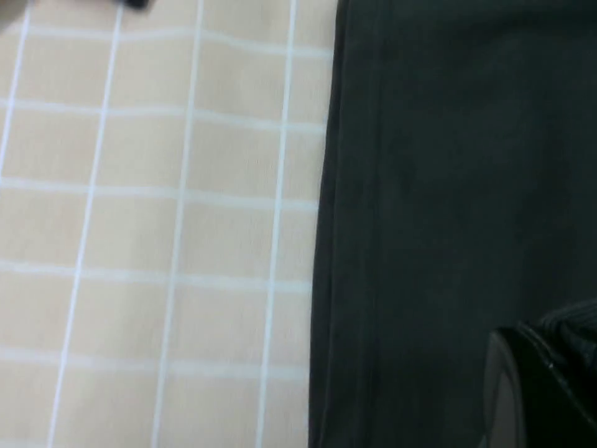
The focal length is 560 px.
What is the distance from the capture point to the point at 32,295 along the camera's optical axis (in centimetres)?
27.5

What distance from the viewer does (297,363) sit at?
0.875ft

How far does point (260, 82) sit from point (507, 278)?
0.157m

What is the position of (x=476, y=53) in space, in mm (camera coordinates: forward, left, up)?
(283, -90, 86)

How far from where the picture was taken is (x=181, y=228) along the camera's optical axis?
27.9 cm

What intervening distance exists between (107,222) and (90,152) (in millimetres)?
37

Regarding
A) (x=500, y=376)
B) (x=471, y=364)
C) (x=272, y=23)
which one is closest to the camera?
(x=500, y=376)

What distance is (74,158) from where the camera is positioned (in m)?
0.286

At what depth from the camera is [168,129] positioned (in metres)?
0.287

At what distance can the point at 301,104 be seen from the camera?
0.946 ft

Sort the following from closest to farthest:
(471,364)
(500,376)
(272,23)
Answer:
(500,376) < (471,364) < (272,23)

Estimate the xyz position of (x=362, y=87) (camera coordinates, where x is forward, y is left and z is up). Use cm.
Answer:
(28.4, -3.3, 6.9)

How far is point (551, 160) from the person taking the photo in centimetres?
27.2

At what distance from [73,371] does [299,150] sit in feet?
0.493

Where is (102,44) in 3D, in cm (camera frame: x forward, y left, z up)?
(29.6, 10.0, 9.2)

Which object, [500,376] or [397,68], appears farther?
[397,68]

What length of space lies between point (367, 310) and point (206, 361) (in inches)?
3.14

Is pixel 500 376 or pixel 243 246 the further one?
pixel 243 246

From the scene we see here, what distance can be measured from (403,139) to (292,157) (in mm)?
56

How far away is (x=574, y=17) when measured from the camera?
0.283m

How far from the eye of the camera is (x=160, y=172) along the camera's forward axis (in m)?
0.284

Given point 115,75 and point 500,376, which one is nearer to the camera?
point 500,376

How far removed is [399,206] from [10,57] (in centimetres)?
21.1
